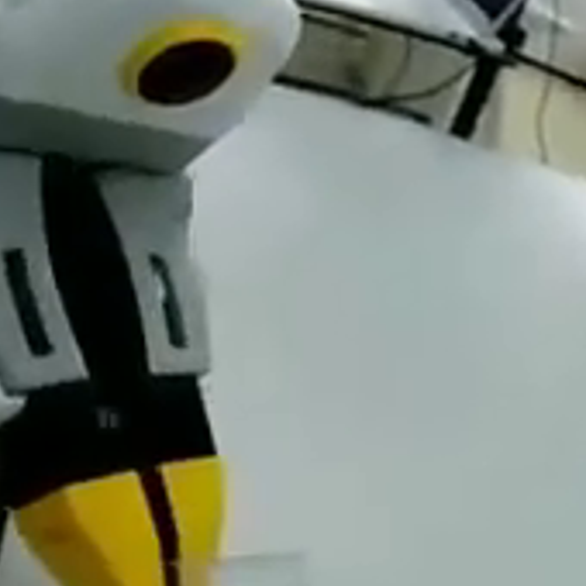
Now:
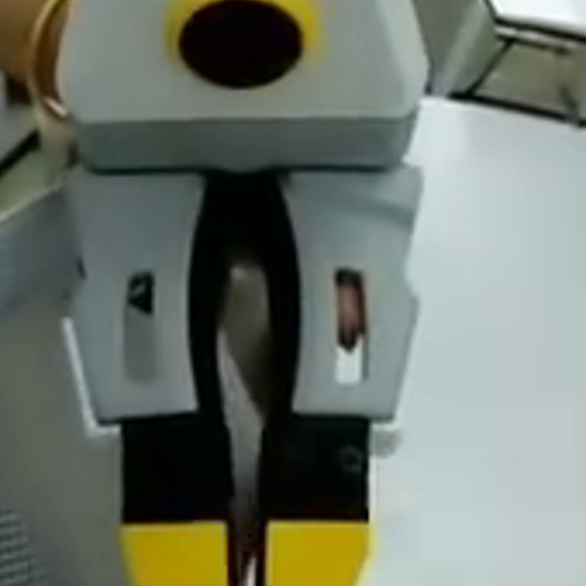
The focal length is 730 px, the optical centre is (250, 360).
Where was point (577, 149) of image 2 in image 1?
[363, 130]
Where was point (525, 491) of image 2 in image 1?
[280, 455]
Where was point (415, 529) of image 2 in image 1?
hidden
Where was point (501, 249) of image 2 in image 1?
[266, 220]
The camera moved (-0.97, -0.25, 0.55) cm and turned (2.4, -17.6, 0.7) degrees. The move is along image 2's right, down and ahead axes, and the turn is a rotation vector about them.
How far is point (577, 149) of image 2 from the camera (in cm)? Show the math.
In image 1: (363, 130)
Lens distortion: too large to triangulate
Estimated depth ≈ 65.8 cm
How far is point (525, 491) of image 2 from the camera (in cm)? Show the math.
In image 1: (280, 455)
Lens distortion: too large to triangulate
Estimated depth ≈ 33.7 cm
